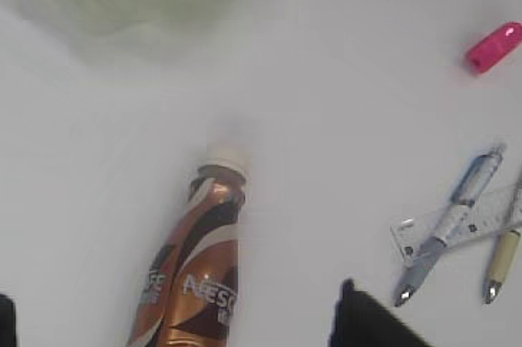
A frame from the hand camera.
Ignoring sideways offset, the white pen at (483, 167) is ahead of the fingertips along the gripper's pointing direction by 14.6 inches.
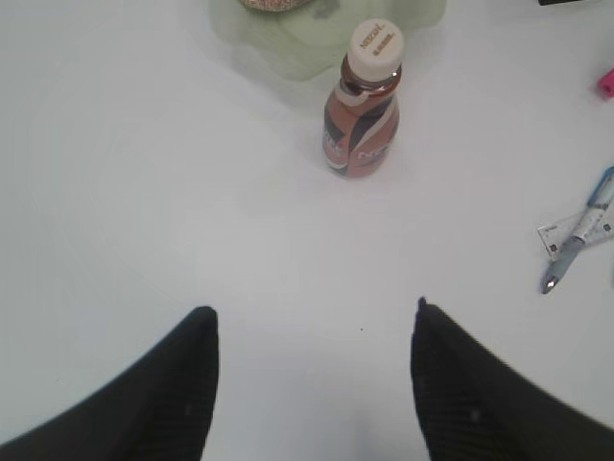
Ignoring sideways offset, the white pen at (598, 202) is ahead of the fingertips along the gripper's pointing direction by 11.1 inches.
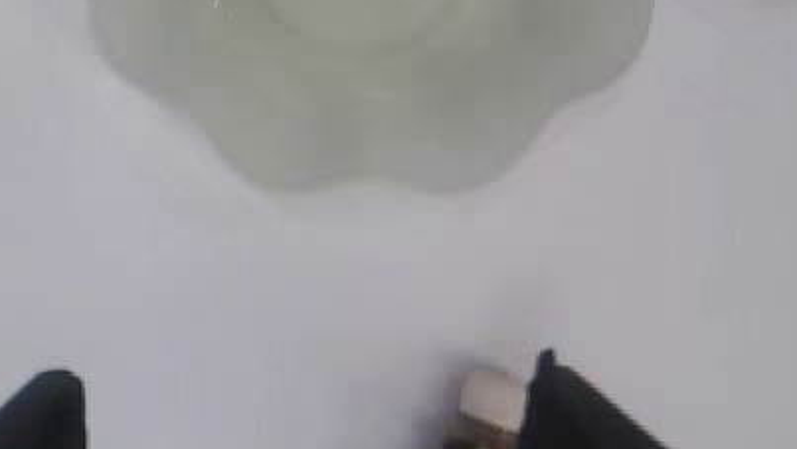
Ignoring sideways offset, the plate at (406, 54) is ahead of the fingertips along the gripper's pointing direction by 11.4 inches.
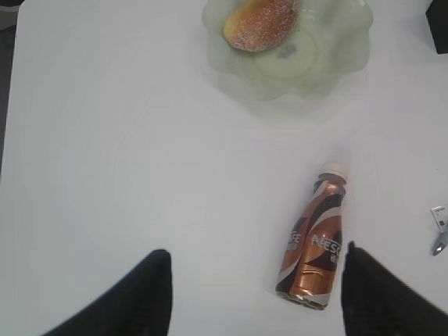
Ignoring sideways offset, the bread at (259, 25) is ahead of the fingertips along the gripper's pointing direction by 16.7 inches.
